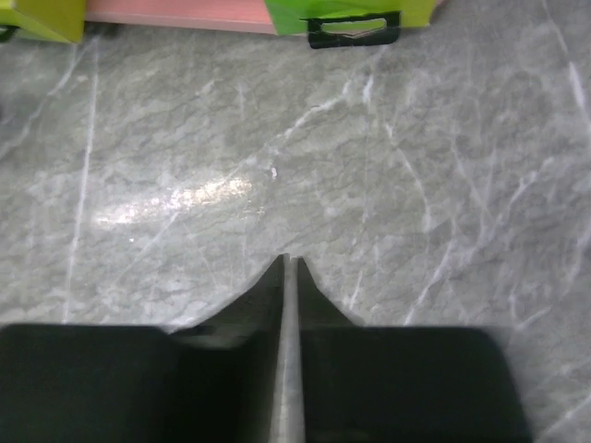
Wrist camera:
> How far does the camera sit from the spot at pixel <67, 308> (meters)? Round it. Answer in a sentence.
The camera is 0.30 meters from the spot at pixel <67, 308>.
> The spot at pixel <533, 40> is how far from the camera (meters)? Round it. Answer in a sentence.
The spot at pixel <533, 40> sits about 0.25 meters away.
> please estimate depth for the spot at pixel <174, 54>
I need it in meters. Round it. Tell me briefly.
About 0.28 meters.
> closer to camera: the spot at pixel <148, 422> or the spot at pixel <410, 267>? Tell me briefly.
Should be the spot at pixel <148, 422>.
